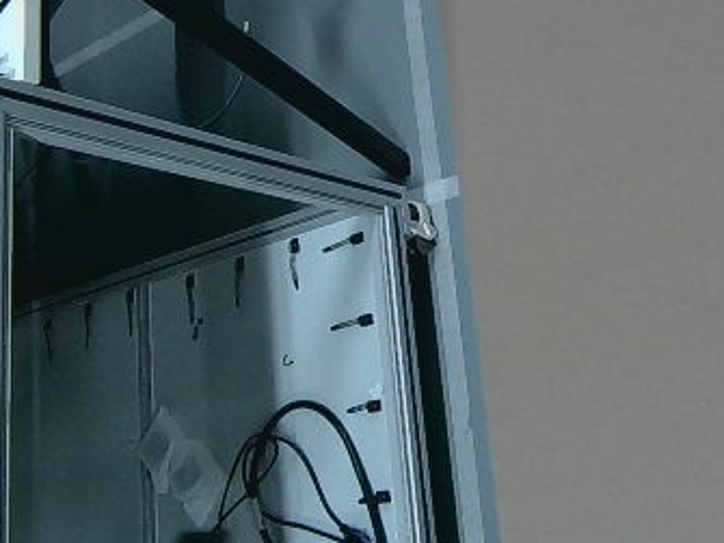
Estimate depth: the spot at <355, 541>. (Unit: centimeters)
=> Around 140.6 centimetres
What depth does the camera see the spot at <673, 81> at, in centimeters?
=> Around 53.4 centimetres
depth of the spot at <258, 541>
(Unit: centimeters)
=> Around 151.6 centimetres
How far is the spot at <63, 128> beyond the spot at <673, 37> as seen from the camera, in centimeters?
=> Around 50.7 centimetres
camera to the spot at <342, 513> longer than camera to the spot at <612, 435>? Write 1 for yes and 0 for no.
=> 1
Please estimate how far the spot at <673, 37> lies from the spot at <342, 513>. (Unit: centimeters)
=> Around 101.7 centimetres
how far the spot at <673, 81> from the spot at <63, 128>
(Unit: centimeters)
=> Around 69.8 centimetres
